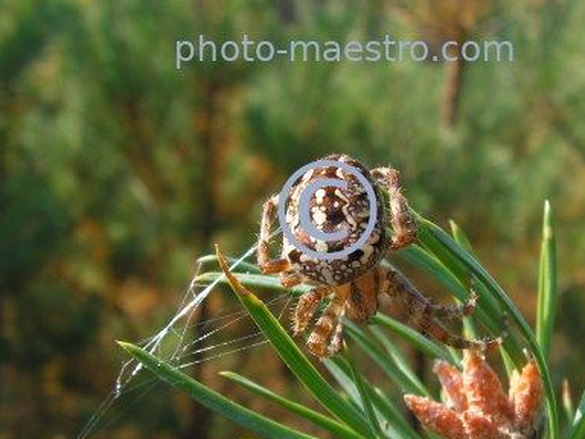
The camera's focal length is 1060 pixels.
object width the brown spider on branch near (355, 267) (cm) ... 1.5
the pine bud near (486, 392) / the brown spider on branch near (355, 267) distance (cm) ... 1.7
